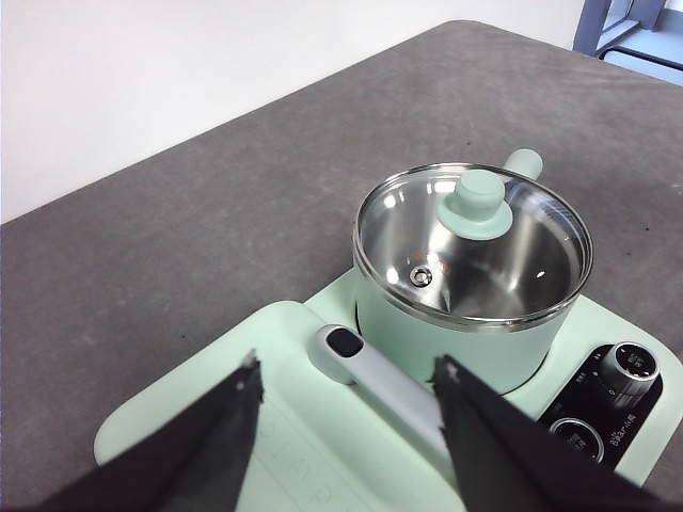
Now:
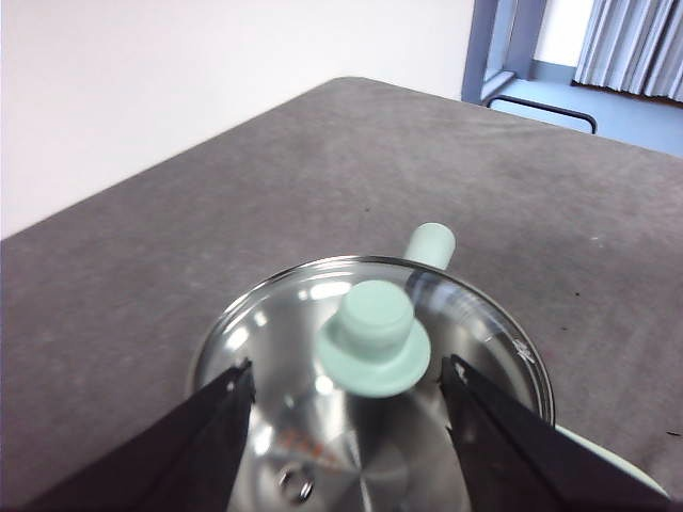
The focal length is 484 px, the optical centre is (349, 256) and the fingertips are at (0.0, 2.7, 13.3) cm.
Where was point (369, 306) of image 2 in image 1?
[476, 182]
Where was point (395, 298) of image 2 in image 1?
[494, 178]
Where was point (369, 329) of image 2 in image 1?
[475, 195]
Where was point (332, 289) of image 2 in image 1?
[447, 186]
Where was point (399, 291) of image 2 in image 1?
[497, 176]
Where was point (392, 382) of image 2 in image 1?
[485, 232]
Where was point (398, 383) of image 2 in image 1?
[489, 233]
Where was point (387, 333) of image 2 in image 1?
[486, 199]
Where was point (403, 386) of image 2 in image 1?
[492, 236]
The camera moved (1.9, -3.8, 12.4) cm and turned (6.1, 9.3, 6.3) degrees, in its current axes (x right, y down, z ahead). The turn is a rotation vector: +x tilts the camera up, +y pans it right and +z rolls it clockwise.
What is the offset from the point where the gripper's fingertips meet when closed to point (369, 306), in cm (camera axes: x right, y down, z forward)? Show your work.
In image 1: (476, 182)
Lens distortion: small
With the camera's turn undone = (476, 182) rotated by (-6.1, -9.3, -6.3) degrees = (388, 227)
Disparity in y = 227 − 306 = -79 px
Pixels from centre = 227 − 256 = -29 px
Depth = (focal length × move down − pixels from centre × move ahead) ÷ disparity = (484 × (-3.8) − (-29) × 12.4) ÷ (-79) = (-1839.2 − (-359.6)) ÷ (-79) = -1479.6 ÷ (-79) = 18.7 cm
Right of the camera = (x − centre x) × depth ÷ focal length = (369 − 349) × 18.7 ÷ 484 = 0.8 cm
Down from the camera = (y − centre y) × depth ÷ focal length = (306 − 256) × 18.7 ÷ 484 = 1.9 cm
From the fingertips = (right, down, depth) − fingertips = (0.8, 1.9, 18.7) − (0.0, 2.7, 13.3) = (0.8, -0.8, 5.4) cm
Is that point where the fingertips would close? no
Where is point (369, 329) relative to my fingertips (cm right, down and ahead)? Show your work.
In image 1: (475, 195)
Lens distortion: small
With the camera's turn undone = (475, 195) rotated by (-6.1, -9.3, -6.3) degrees = (389, 239)
Disparity in y = 239 − 329 = -90 px
Pixels from centre = 239 − 256 = -17 px
Depth = (focal length × move down − pixels from centre × move ahead) ÷ disparity = (484 × (-3.8) − (-17) × 12.4) ÷ (-90) = (-1839.2 − (-210.8)) ÷ (-90) = -1628.4 ÷ (-90) = 18.1 cm
Right of the camera = (x − centre x) × depth ÷ focal length = (369 − 349) × 18.1 ÷ 484 = 0.7 cm
Down from the camera = (y − centre y) × depth ÷ focal length = (329 − 256) × 18.1 ÷ 484 = 2.7 cm
From the fingertips = (right, down, depth) − fingertips = (0.7, 2.7, 18.1) − (0.0, 2.7, 13.3) = (0.7, 0.0, 4.8) cm
Is that point where the fingertips would close? no
